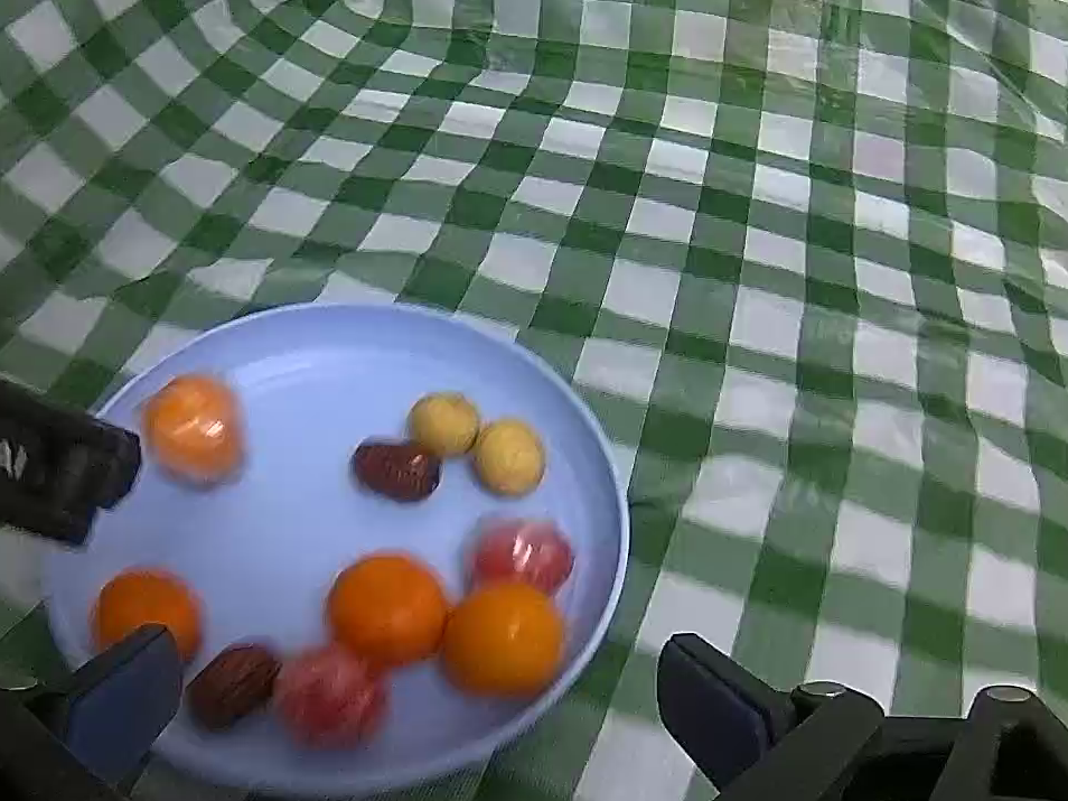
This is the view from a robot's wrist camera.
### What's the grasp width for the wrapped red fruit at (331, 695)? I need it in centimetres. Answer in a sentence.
Measured across, the wrapped red fruit at (331, 695) comes to 3.3 cm.

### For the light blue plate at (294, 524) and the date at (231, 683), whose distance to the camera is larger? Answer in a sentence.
Of the light blue plate at (294, 524) and the date at (231, 683), the more distant from the viewpoint is the light blue plate.

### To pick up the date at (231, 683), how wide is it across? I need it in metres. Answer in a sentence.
From the image, the width of the date at (231, 683) is estimated at 0.020 m.

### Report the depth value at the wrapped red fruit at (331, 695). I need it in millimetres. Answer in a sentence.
The z-distance from the camera to the wrapped red fruit at (331, 695) is 231 mm.

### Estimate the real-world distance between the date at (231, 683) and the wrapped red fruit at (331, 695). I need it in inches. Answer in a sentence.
The date at (231, 683) and the wrapped red fruit at (331, 695) sit about 1.3 in from each other.

